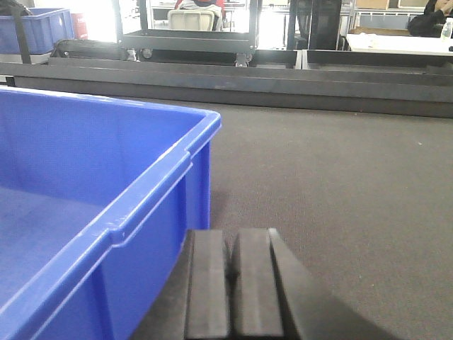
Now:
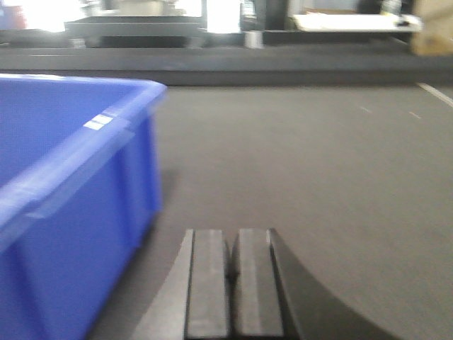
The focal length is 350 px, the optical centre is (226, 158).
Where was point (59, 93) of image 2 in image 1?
[126, 117]
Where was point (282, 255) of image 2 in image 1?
on the gripper
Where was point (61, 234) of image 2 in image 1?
[128, 260]
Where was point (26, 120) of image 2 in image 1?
[93, 138]
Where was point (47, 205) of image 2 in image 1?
[124, 237]
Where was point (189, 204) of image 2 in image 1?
[235, 229]
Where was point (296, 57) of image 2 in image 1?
[347, 83]
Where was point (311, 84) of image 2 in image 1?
[361, 111]
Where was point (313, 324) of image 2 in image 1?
on the gripper
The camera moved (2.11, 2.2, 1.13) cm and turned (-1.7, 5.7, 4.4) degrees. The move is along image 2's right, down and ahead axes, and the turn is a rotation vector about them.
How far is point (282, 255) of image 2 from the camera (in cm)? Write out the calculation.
Same point in image 1: it moves with the camera, so can't triangulate
Depth by eye ~ 9.5 cm
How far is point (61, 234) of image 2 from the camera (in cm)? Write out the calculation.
Same point in image 1: (128, 260)
Lens distortion: small
Without the rotation = (128, 260) rotated by (1.7, -5.7, -4.4) degrees = (98, 261)
Parallax in x = 98 - 61 = 37 px
Pixels from centre = 98 - 226 = -128 px
Depth = (focal length * move right - pixels from centre * move ahead) / parallax = (350 * 2.11 - (-128) * 1.13) / 37 = (738.5 - (-144.64)) / 37 = 883.14 / 37 = 23.9 cm
